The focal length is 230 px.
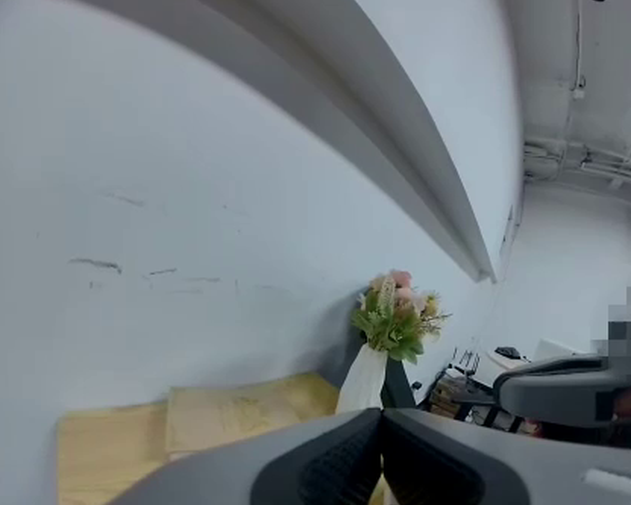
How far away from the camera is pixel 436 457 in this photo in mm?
48

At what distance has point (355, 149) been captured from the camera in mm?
595

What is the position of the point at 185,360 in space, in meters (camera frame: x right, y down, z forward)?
(-0.260, 0.192, 0.404)

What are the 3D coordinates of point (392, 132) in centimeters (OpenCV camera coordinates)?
(20.8, -36.7, 64.0)

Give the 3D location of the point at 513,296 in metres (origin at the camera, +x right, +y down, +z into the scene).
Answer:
(2.700, 0.514, 2.348)

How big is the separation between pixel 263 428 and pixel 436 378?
6.969ft

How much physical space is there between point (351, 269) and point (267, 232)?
0.290 m

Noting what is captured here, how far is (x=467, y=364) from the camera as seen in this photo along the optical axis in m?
1.998

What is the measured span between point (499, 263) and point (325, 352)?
263.5 centimetres

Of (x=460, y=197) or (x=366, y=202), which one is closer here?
(x=366, y=202)

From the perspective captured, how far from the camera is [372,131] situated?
2.025 feet

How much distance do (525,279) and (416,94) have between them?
3.279 meters

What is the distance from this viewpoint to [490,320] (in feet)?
8.162

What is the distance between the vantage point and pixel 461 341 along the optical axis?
7.113 feet

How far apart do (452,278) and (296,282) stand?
1.303 metres

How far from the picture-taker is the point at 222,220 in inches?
16.72

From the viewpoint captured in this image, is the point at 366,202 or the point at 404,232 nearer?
the point at 366,202

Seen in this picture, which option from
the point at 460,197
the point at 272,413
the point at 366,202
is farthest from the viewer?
the point at 460,197

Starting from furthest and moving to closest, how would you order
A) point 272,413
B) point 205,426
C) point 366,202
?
point 366,202, point 272,413, point 205,426

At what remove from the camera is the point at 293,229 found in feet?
1.727

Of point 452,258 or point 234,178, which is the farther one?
point 452,258

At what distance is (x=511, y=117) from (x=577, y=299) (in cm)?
254.5

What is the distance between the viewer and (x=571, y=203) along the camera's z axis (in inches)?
80.03
